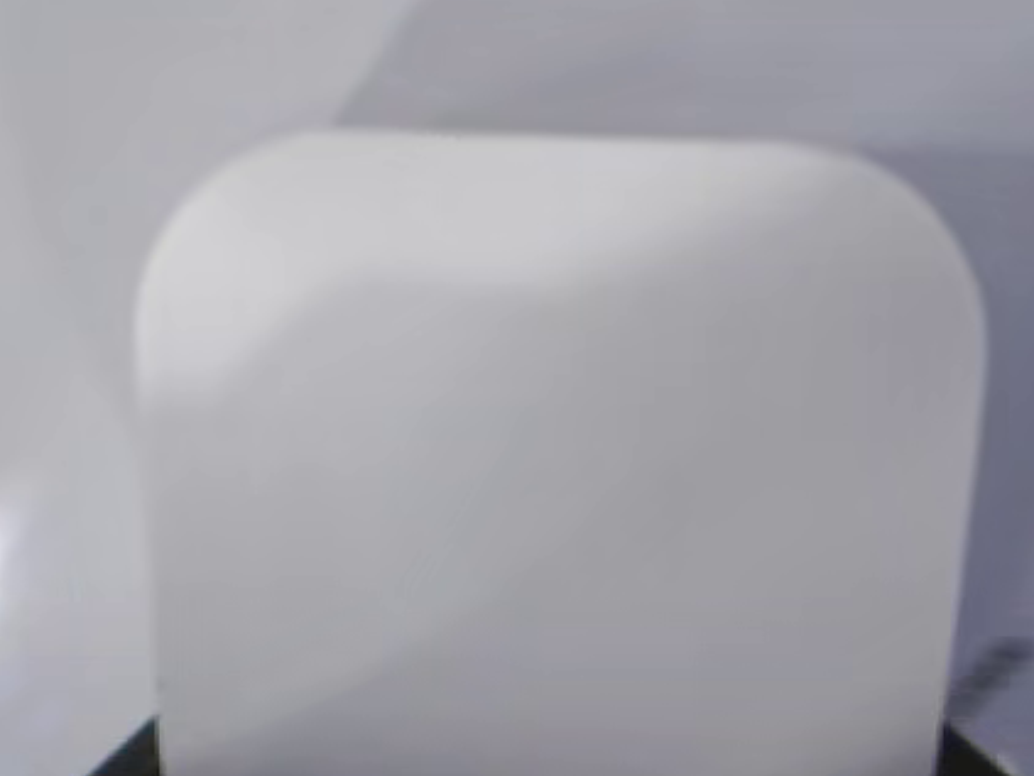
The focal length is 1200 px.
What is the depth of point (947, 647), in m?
0.089
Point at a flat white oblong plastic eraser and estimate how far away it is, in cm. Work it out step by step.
Position in the image: (540, 534)
Endpoints: (158, 638), (951, 638)
Apparent size = 951 - 158 = 793 px
Actual size ≈ 5.9 cm
Distance = focal length · actual size / apparent size = 1200 · 5.9 / 793 = 8.9 cm
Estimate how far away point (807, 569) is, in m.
0.087
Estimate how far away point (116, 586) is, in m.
0.129
